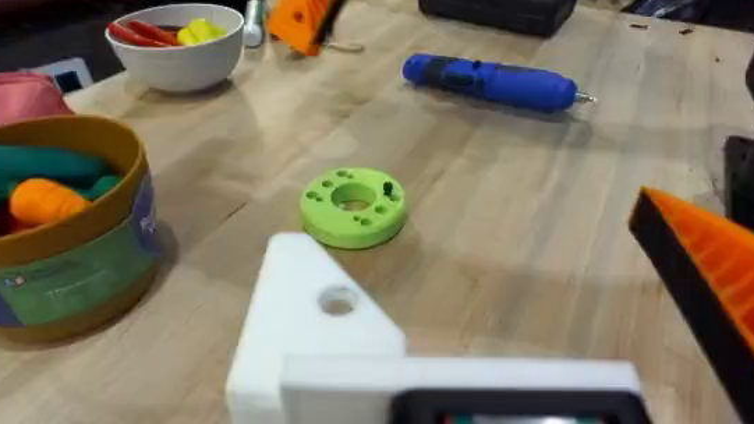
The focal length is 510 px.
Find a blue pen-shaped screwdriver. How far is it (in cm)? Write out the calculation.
Pixel: (488, 81)
Edge pixels: (402, 65), (594, 100)
Apparent size = √((594 − 402)² + (100 − 65)²) = 195 px
Actual size ≈ 23.4 cm
Depth = focal length × actual size / apparent size = 510 × 23.4 / 195 = 61.2 cm
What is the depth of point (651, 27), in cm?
82.7
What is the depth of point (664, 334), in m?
0.343
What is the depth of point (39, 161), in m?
0.347
